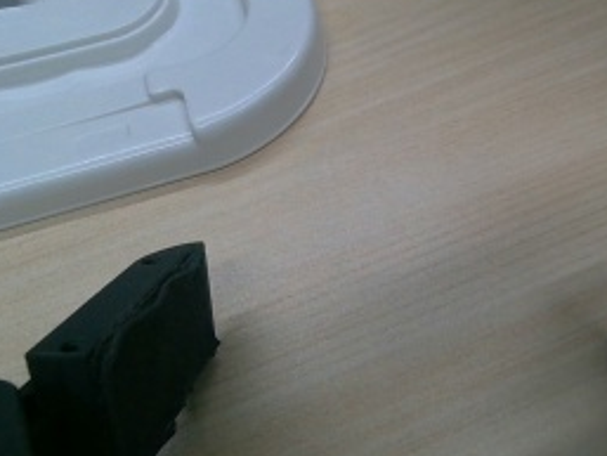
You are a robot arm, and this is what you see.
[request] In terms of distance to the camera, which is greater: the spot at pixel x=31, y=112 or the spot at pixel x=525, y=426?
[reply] The spot at pixel x=31, y=112.
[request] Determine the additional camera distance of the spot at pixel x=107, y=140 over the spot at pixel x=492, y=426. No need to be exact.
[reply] 1 inch.
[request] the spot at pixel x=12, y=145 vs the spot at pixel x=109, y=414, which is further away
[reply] The spot at pixel x=12, y=145.
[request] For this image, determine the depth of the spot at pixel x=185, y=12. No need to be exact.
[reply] 6 inches.
